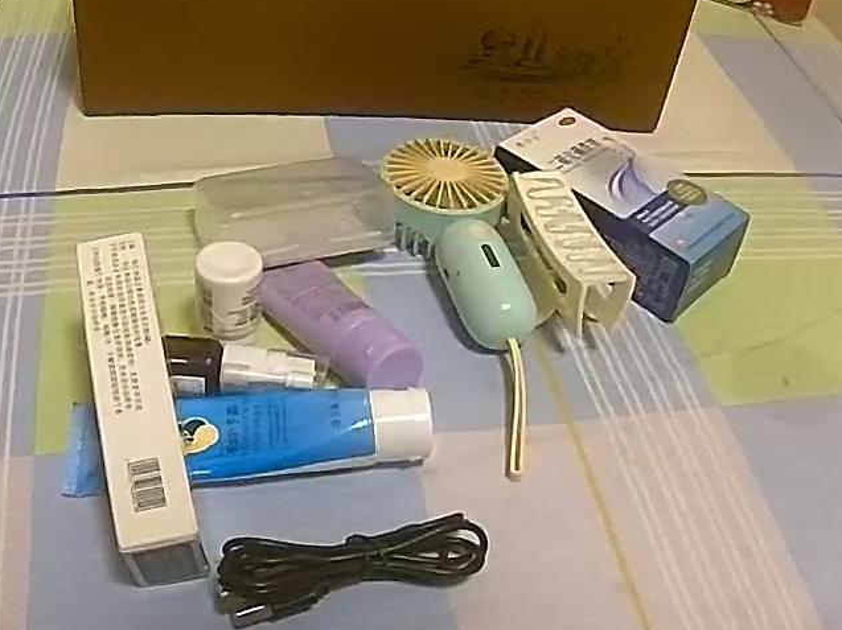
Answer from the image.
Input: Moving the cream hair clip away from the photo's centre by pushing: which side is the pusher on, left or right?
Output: Left.
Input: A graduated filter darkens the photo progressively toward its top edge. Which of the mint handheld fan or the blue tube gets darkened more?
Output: The mint handheld fan.
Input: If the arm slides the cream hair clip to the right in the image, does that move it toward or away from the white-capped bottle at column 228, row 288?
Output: Away from.
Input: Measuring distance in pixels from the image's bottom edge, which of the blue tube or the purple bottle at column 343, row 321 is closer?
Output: The blue tube.
